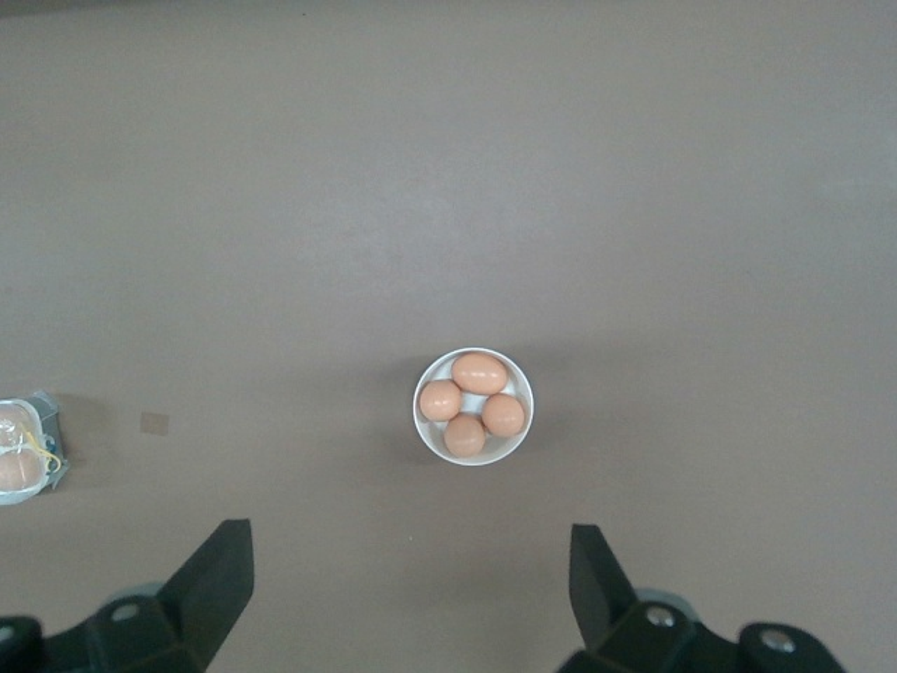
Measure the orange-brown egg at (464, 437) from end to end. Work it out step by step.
Actual size: about 4.0 cm
Opposite edges: (455, 418), (473, 455)
Apparent size = sqrt((473 - 455)^2 + (455 - 418)^2) = 41 px
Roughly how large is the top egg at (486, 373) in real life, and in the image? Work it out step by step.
Actual size: about 5.5 cm
Opposite edges: (452, 373), (506, 373)
Apparent size = 506 - 452 = 54 px
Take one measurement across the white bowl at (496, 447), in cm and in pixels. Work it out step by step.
Actual size: about 12.1 cm
Opposite edges: (412, 406), (533, 406)
Apparent size = 533 - 412 = 121 px
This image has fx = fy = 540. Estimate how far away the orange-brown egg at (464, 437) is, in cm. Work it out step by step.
Depth = focal length * actual size / apparent size = 540 * 4.0 / 41 = 52.7 cm
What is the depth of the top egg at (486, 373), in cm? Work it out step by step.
Depth = focal length * actual size / apparent size = 540 * 5.5 / 54 = 55.0 cm
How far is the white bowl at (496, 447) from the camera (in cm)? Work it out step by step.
Depth = focal length * actual size / apparent size = 540 * 12.1 / 121 = 54.0 cm
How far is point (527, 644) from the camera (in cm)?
61.7
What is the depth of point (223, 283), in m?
0.57
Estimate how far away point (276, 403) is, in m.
0.58
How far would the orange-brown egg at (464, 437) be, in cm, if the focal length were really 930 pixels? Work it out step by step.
Depth = focal length * actual size / apparent size = 930 * 4.0 / 41 = 90.7 cm
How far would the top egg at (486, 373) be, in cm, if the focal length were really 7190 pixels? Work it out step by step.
Depth = focal length * actual size / apparent size = 7190 * 5.5 / 54 = 732.3 cm
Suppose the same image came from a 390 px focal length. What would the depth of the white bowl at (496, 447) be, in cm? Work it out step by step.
Depth = focal length * actual size / apparent size = 390 * 12.1 / 121 = 39.0 cm
